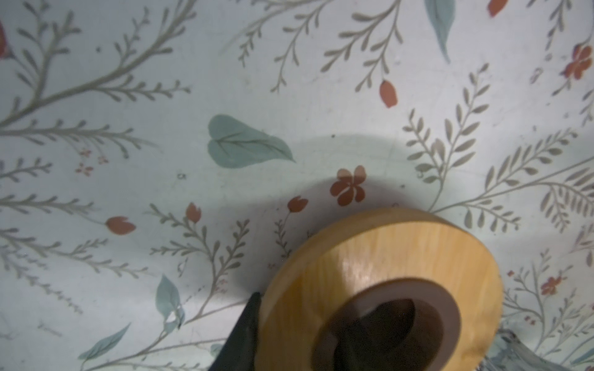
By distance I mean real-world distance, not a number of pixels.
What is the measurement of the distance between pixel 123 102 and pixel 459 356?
159mm

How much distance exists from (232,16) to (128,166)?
0.061m

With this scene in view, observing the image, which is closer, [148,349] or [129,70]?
[129,70]

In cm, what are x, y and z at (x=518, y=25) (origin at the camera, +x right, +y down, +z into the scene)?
(8.5, -5.8, 8.0)

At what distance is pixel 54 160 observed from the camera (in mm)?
72

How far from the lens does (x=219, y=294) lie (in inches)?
3.76

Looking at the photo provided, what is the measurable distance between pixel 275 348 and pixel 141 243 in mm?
65

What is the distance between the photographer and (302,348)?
0.071 meters

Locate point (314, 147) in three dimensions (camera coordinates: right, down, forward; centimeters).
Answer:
(0.7, -1.4, 8.3)

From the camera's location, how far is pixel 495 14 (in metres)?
0.078

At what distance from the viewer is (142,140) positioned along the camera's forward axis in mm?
74

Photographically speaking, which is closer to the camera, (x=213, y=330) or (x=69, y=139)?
(x=69, y=139)

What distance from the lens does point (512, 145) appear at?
0.094m

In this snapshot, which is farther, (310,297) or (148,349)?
(148,349)

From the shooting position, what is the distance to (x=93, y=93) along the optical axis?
0.069m

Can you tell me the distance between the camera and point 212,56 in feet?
0.230

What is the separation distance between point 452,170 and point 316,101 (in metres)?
0.069

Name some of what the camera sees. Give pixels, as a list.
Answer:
- wooden ring (385,250)
